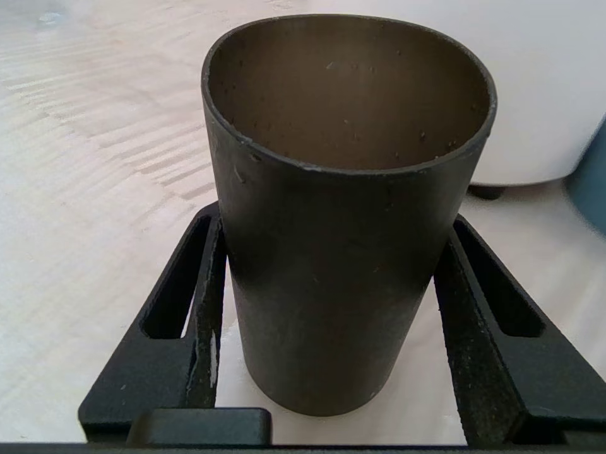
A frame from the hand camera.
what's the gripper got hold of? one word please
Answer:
cup
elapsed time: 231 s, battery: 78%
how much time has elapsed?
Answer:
231 s have elapsed.
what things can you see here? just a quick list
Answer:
dark cup, black gripper fingers, white object, blue object, pale surface
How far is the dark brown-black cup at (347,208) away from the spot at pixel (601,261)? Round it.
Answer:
around 24 cm
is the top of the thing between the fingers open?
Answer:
yes, its top is open.
